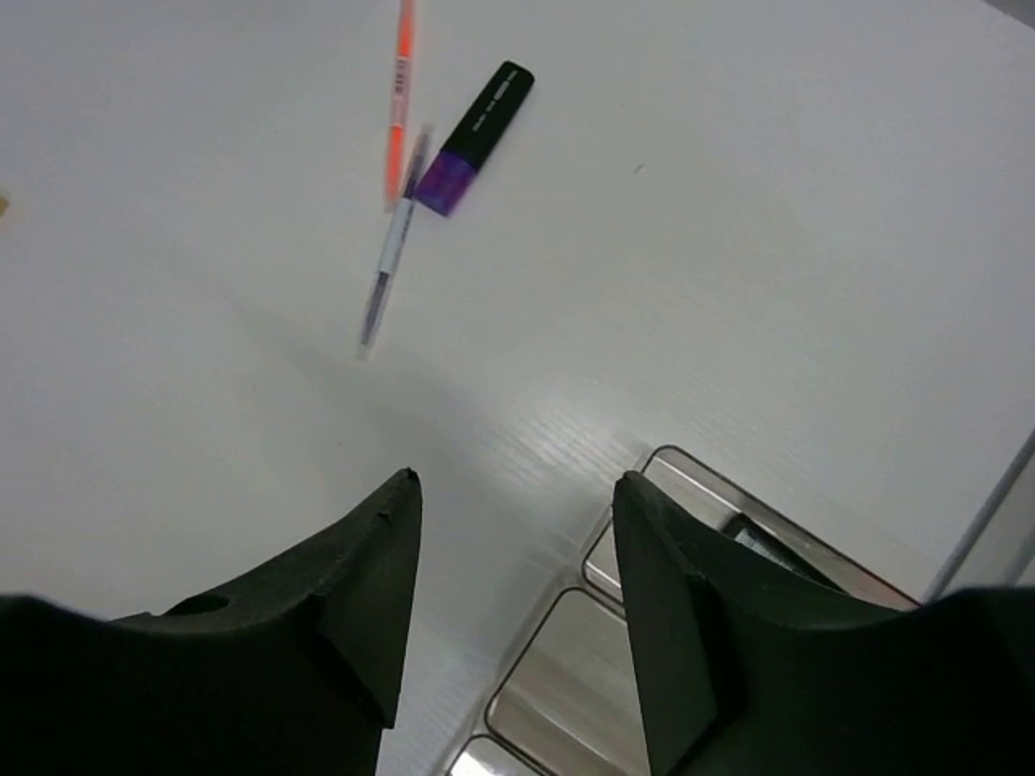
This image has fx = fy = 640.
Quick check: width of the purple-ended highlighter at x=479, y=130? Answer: about 25 millimetres
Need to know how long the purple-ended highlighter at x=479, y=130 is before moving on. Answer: about 106 millimetres
